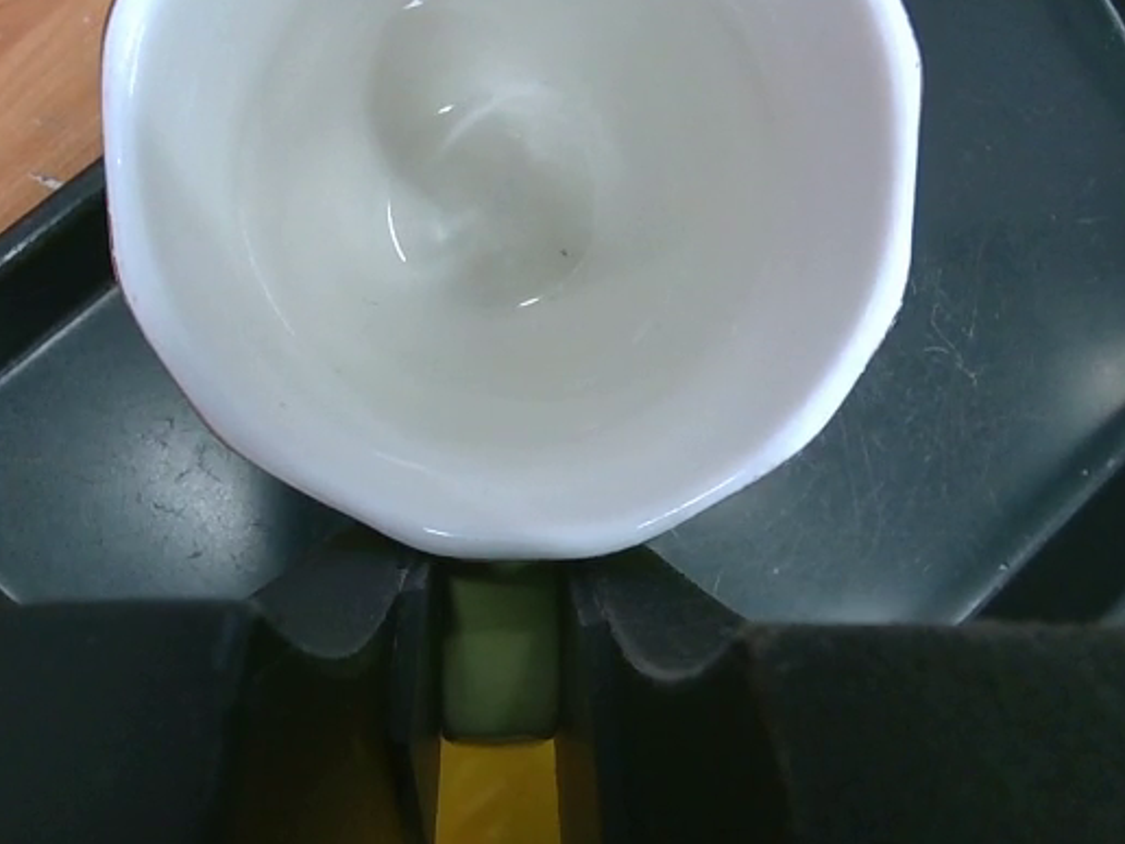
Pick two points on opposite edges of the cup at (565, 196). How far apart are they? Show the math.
True span ≈ 8.5 cm
Endpoints: (107, 196), (912, 196)
Span in the image = 912 - 107 = 805 px
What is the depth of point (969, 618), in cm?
23.8
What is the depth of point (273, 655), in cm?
3.4
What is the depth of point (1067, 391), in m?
0.239
